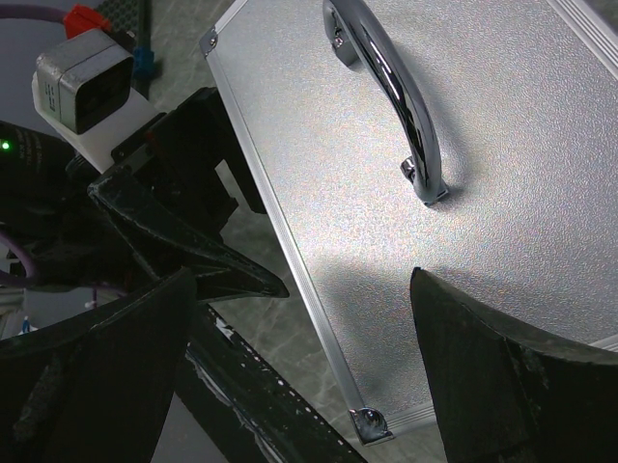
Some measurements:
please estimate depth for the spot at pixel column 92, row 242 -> 32.6 centimeters
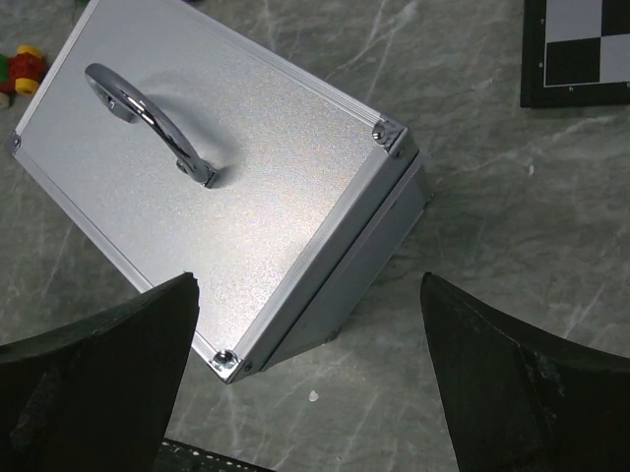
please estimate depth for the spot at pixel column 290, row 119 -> 20.5 centimeters
